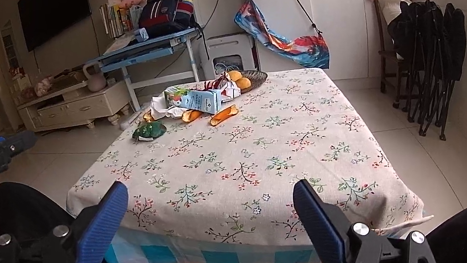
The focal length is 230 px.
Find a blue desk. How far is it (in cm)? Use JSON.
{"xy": [145, 50], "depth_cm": 136.2}
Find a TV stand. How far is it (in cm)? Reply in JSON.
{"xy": [75, 105], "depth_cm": 172.7}
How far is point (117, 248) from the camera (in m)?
0.328
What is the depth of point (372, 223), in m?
0.190
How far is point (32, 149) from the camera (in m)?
1.800
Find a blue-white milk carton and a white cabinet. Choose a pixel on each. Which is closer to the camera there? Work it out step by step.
Blue-white milk carton: at (200, 100), depth ≈ 47.2 cm
White cabinet: at (320, 6), depth ≈ 115.5 cm
Compare the depths: 47.2 < 115.5
Answer: blue-white milk carton
